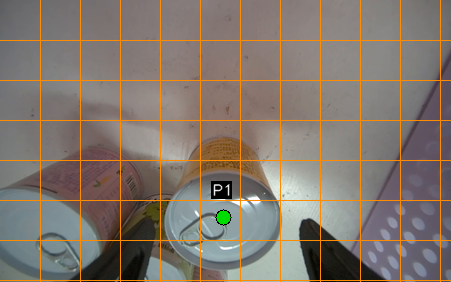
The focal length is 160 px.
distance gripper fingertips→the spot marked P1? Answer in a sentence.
From the fingertips, the distance to the spot marked P1 comes to 7 millimetres.

